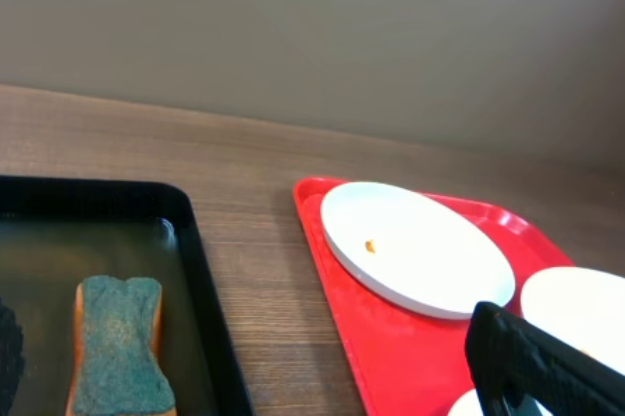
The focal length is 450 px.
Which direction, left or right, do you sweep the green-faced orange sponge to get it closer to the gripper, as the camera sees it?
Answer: Right.
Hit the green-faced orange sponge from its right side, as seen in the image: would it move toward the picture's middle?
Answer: No.
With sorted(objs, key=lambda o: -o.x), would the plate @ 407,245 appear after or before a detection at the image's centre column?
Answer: Before.
